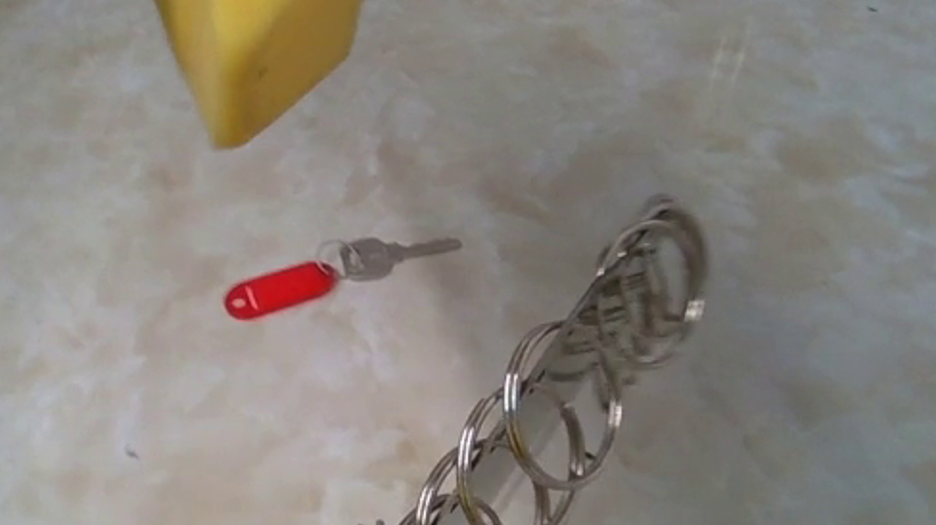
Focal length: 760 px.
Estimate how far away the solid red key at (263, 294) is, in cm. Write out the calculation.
Physical size ≈ 4.9 cm
Endpoints: (225, 308), (334, 271)
Size in the image = sqrt((334 - 225)^2 + (308 - 271)^2) = 115 px
Depth = focal length * physical size / size in the image = 760 * 4.9 / 115 = 32.4 cm
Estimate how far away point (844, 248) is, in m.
0.321
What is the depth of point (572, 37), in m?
0.447
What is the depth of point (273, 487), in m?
0.266
